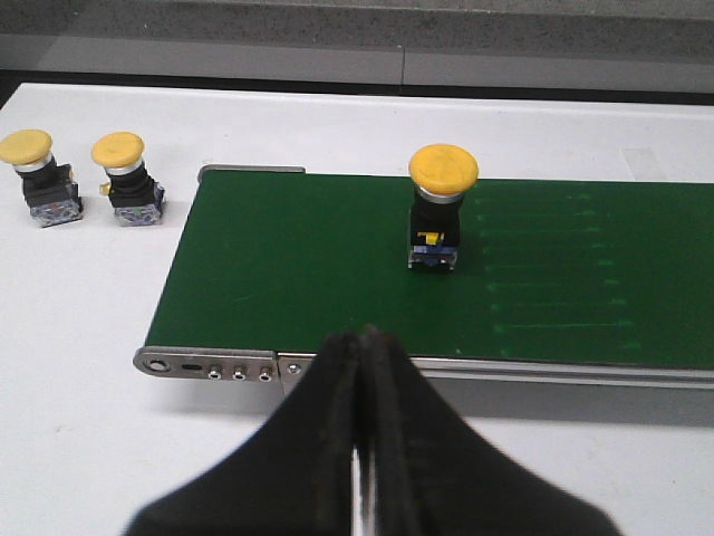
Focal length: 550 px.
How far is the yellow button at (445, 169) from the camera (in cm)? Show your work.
Real size: about 3.8 cm
Edges: (409, 169), (478, 169)
Size in pixels = 478 - 409 = 69 px
Depth = focal length * real size / size in pixels = 550 * 3.8 / 69 = 30.3 cm
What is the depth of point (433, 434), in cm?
7.5
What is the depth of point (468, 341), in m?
0.312
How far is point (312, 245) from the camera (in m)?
0.360
